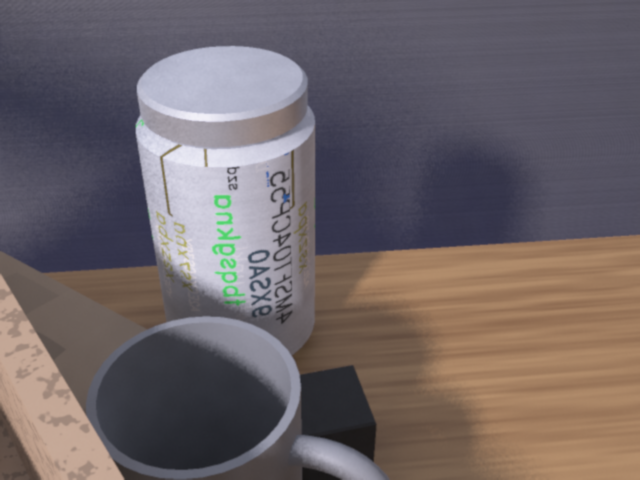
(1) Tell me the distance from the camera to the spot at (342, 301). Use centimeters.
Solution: Depth: 40.1 cm.
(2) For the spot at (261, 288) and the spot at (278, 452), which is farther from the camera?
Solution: The spot at (261, 288) is more distant.
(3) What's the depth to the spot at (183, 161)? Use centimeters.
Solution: That's 28.5 cm.
